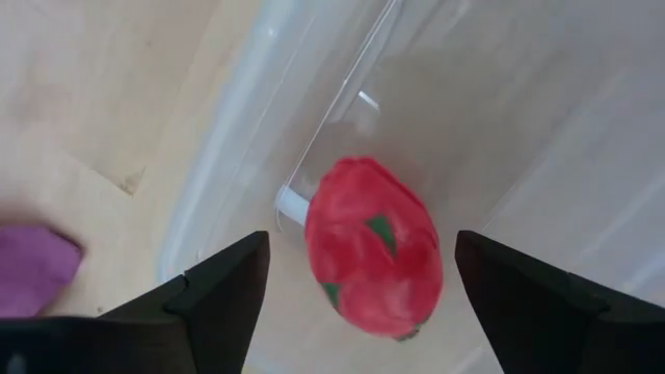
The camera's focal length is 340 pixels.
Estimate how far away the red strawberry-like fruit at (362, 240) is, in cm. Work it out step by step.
Physical size ≈ 5.4 cm
Edge pixels: (313, 197), (435, 306)
Apparent size = √((435 - 313)² + (306 - 197)²) = 164 px
Depth = focal length × physical size / apparent size = 340 × 5.4 / 164 = 11.2 cm
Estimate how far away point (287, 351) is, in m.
0.184
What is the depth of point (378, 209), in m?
0.108
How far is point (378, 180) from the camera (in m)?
0.113
